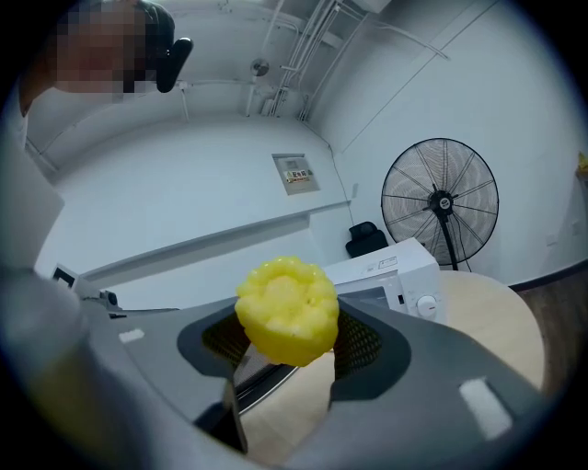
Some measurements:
Q1. the point @ (386, 271) or pixel (249, 212) nearer to camera
A1. point @ (386, 271)

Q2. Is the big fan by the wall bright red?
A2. No, it's black.

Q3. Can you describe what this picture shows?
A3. A gripper holds a bumpy yellow object in a white-walled room, with a light round-edged table, a white appliance with a knob, a large black fan and part of a person in view.

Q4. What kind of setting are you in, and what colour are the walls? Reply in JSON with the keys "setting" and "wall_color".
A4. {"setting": "indoor room", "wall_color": "white"}

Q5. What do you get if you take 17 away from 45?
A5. 28

Q6. what is distance of pixel (212, 116) to the camera
[feet] Digits only.
A6. 4

